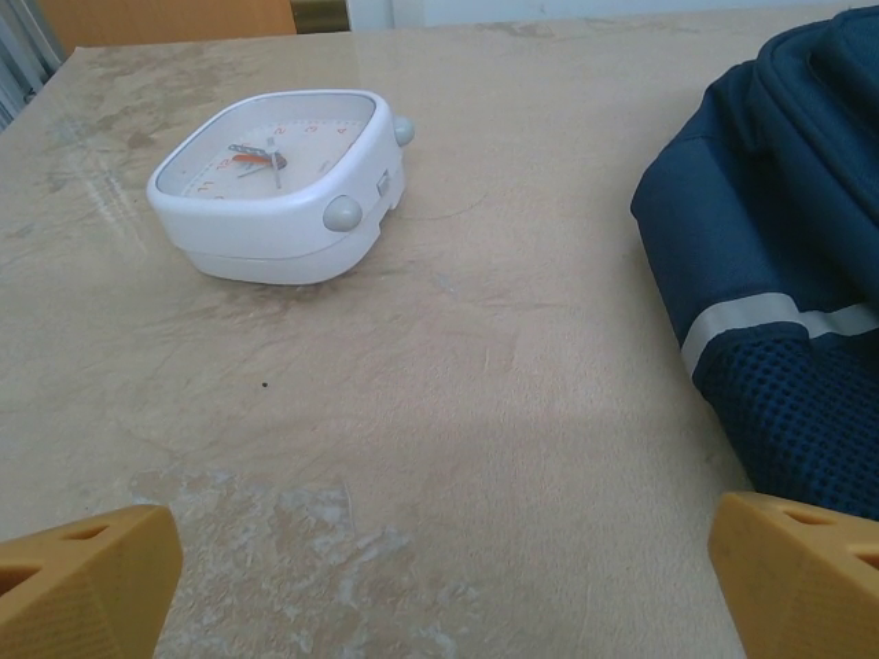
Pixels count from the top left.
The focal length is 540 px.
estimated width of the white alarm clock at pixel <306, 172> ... 10.2 centimetres
